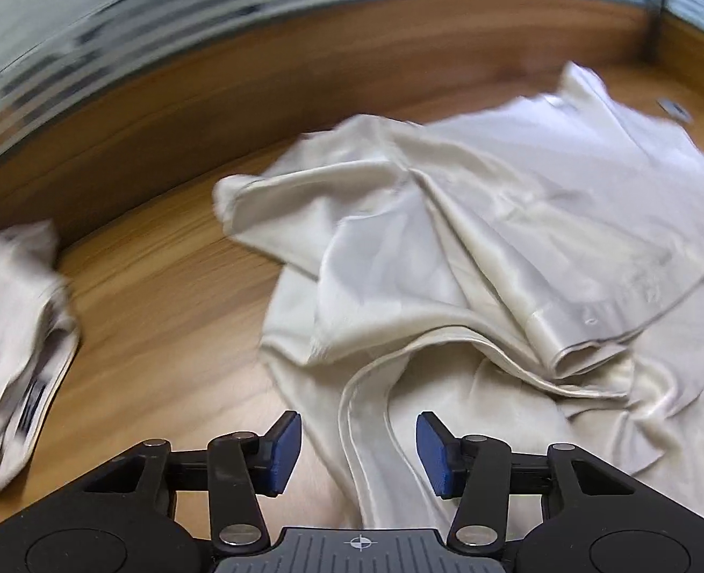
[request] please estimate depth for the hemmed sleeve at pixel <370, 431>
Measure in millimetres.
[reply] about 181 millimetres
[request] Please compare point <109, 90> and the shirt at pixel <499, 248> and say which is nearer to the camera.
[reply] the shirt at pixel <499, 248>
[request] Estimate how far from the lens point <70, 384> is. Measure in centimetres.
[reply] about 25.1 centimetres
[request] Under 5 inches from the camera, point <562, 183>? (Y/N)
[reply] N
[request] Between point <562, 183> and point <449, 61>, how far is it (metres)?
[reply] about 0.212 metres
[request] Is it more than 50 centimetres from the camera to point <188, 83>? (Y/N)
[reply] N
